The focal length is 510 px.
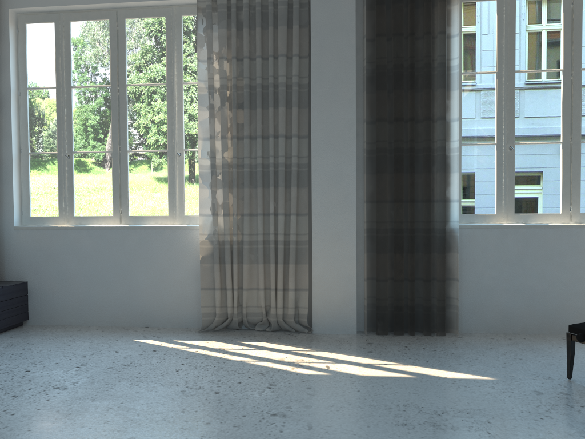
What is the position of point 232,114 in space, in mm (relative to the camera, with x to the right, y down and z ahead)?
(-514, -957, 4359)

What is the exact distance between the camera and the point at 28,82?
15.6 feet

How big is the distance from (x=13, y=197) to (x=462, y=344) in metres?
4.16

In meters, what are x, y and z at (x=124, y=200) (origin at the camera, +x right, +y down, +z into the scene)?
(-1.56, -0.23, 4.69)

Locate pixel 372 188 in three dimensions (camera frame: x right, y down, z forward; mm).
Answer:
(686, -316, 4330)

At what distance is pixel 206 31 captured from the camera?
437 centimetres

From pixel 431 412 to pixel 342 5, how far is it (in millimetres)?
3229

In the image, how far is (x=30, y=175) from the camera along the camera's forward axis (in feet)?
15.7

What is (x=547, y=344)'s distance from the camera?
390 centimetres

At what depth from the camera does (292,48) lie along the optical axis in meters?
4.35

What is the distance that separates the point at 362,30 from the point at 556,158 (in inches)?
77.4

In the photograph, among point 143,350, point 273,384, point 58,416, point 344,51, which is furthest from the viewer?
point 344,51

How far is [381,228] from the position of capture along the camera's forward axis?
421 cm

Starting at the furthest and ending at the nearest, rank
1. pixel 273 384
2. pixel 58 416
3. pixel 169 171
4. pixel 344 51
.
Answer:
pixel 169 171 > pixel 344 51 > pixel 273 384 > pixel 58 416

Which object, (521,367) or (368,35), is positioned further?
(368,35)

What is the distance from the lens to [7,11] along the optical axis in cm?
465

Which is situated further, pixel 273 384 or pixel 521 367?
pixel 521 367

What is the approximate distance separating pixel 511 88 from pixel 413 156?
1.05 metres

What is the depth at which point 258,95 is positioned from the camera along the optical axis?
14.2 ft

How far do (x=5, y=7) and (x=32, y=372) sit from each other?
3.38 metres

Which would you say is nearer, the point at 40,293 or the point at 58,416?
the point at 58,416

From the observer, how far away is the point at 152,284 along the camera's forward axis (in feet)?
15.0

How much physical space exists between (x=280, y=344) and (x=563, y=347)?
2.15 m
